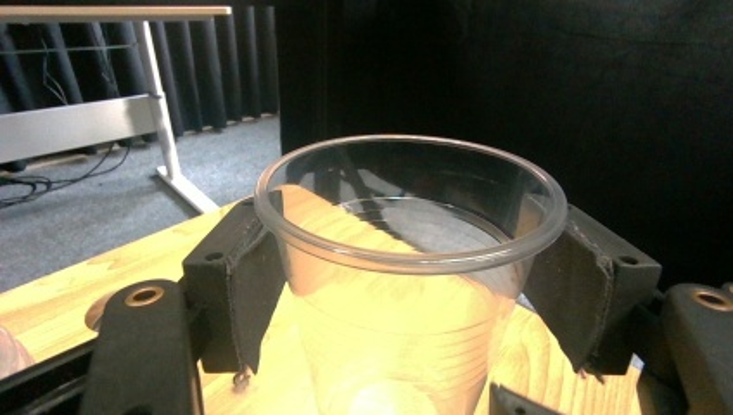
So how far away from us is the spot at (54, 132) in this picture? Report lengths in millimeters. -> About 1311 mm.
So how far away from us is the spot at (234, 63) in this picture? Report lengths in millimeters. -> About 2130 mm.
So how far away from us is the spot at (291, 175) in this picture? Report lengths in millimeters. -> About 101 mm.
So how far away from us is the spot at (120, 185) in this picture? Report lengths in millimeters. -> About 1636 mm.
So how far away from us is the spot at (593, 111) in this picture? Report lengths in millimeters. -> About 915 mm.
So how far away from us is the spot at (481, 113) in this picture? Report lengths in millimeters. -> About 1124 mm.
